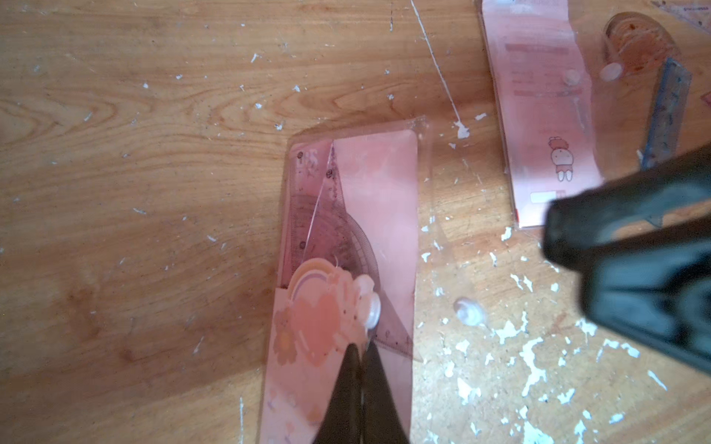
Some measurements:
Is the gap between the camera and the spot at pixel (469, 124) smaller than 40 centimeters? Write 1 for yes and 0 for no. 1
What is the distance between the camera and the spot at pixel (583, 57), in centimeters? Depth: 22 centimeters.
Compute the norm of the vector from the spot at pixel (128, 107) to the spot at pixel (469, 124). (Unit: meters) Around 0.22 meters, point to point.
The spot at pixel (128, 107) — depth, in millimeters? About 144 millimeters.
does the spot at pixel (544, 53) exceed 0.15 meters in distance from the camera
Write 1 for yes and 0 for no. 1
